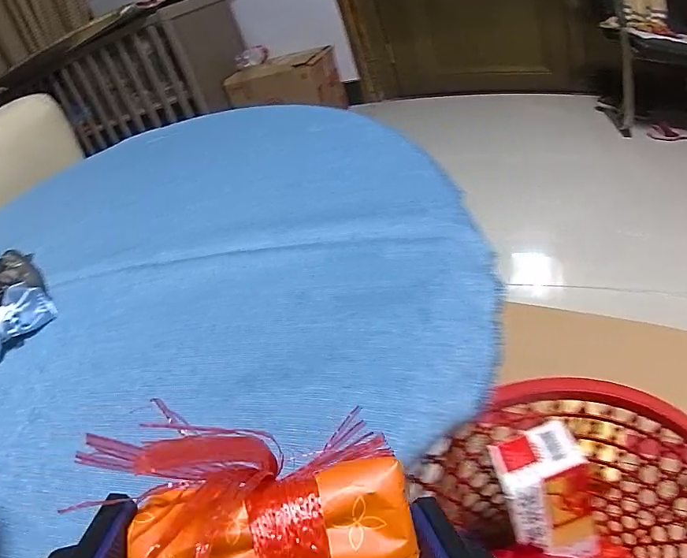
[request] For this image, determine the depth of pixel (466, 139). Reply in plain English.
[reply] Roughly 6.3 ft from the viewpoint.
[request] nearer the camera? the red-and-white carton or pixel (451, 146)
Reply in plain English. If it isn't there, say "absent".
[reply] It looks like the red-and-white carton is nearer.
